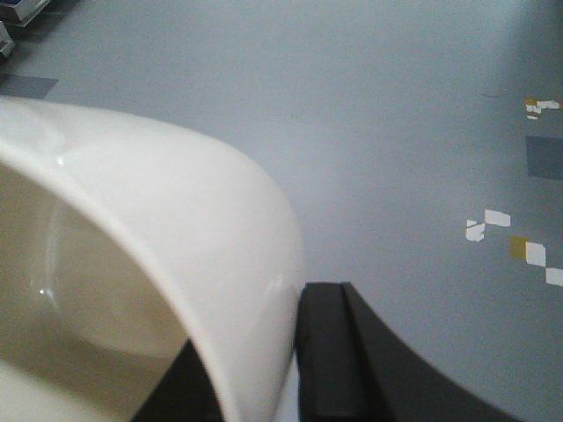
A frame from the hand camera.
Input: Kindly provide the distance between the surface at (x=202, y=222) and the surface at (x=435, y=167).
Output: 1559 millimeters
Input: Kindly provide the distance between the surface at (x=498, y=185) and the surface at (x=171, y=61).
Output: 1139 millimeters
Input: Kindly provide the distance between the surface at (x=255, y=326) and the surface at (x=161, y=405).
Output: 26 millimeters
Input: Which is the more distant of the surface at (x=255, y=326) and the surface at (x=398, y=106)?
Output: the surface at (x=398, y=106)
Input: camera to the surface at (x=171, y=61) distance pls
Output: 1563 millimeters
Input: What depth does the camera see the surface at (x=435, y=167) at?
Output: 1549 millimeters
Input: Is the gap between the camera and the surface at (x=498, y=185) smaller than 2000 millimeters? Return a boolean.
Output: true
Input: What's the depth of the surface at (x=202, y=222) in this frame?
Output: 101 millimeters
